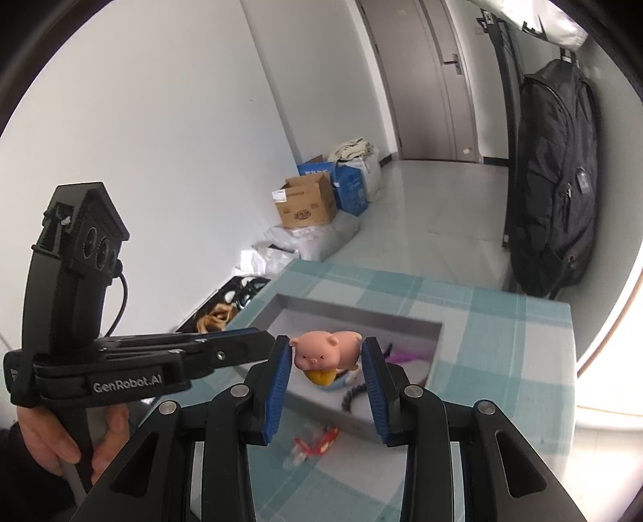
1. Is the spot at x=339, y=339 or the spot at x=516, y=334 the nearer one?
a) the spot at x=339, y=339 b) the spot at x=516, y=334
a)
2. Is the spot at x=237, y=162 or the spot at x=442, y=293 the nearer one?
a) the spot at x=237, y=162 b) the spot at x=442, y=293
b)
3. Is the spot at x=134, y=333 or the spot at x=293, y=319 the nearer one?
a) the spot at x=293, y=319 b) the spot at x=134, y=333
a)
4. Work out how far the spot at x=183, y=277 is from the camera's viewpoint.
a) 957 millimetres b) 2412 millimetres c) 1519 millimetres d) 3829 millimetres
a)
5. Report the point-to-point distance between the spot at x=516, y=334 and the spot at x=183, y=277.
a) 518 millimetres b) 1124 millimetres
b)
